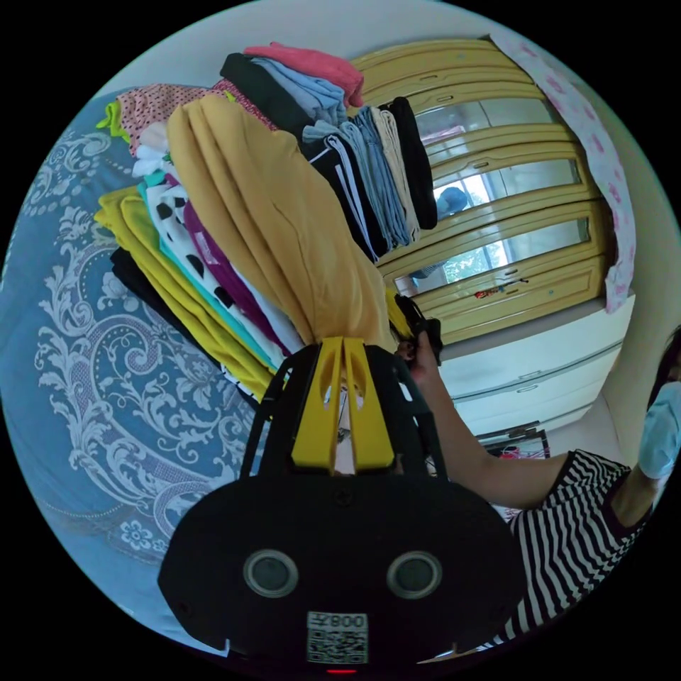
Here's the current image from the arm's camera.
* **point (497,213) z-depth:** 73.7 cm
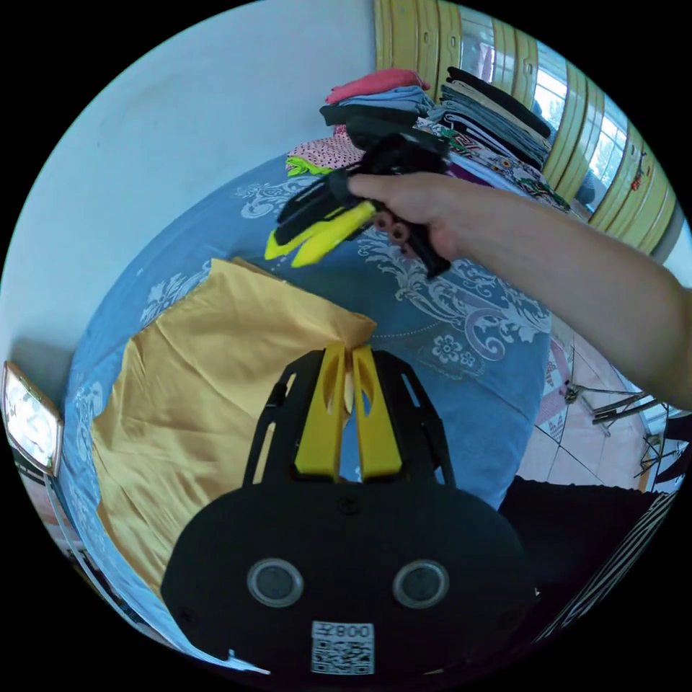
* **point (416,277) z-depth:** 30.2 cm
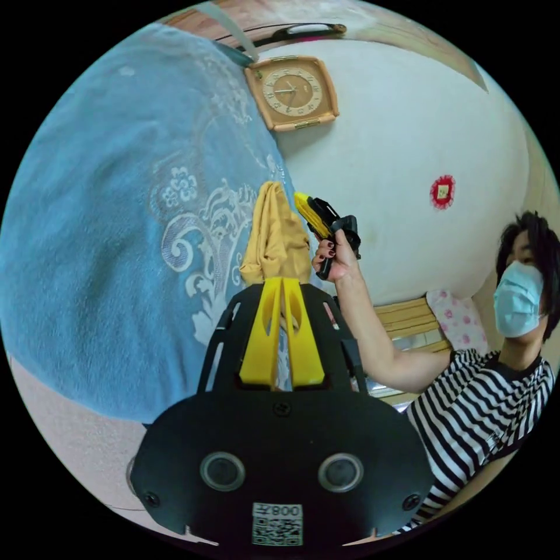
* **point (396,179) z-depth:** 77.4 cm
